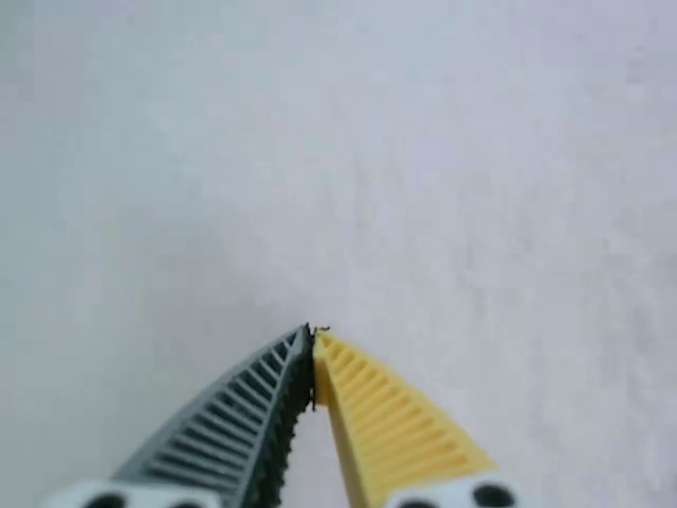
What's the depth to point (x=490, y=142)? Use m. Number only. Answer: 0.236
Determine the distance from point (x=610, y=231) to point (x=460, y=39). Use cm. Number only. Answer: 13.9
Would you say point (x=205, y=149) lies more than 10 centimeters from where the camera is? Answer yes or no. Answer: yes
